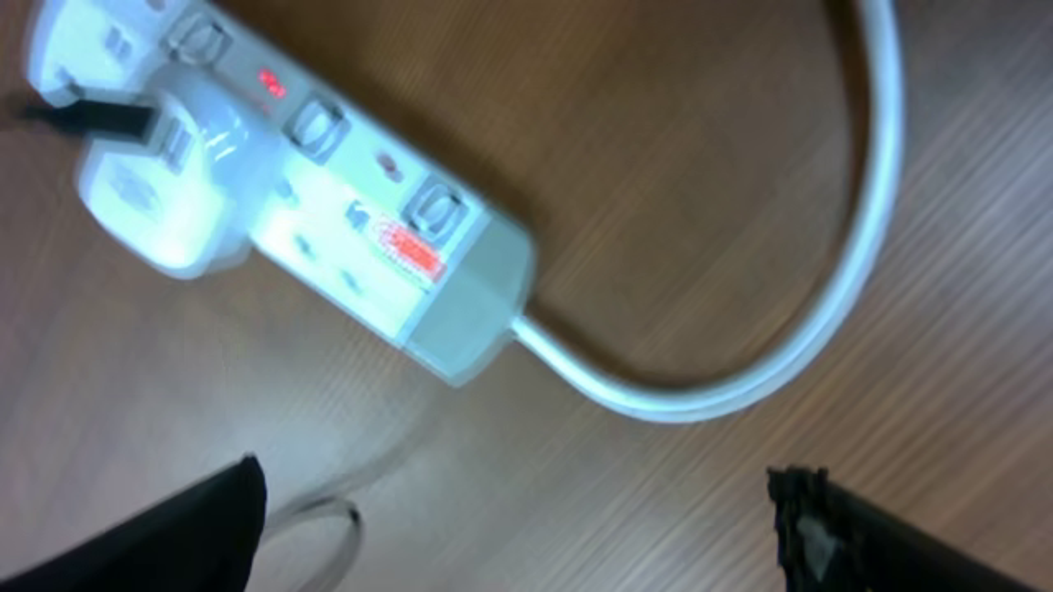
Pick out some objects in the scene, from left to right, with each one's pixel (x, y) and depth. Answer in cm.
white power adapter: [245, 148]; 18.0 cm
gray cable: [282, 522]; 27.4 cm
gray cable: [881, 176]; 20.1 cm

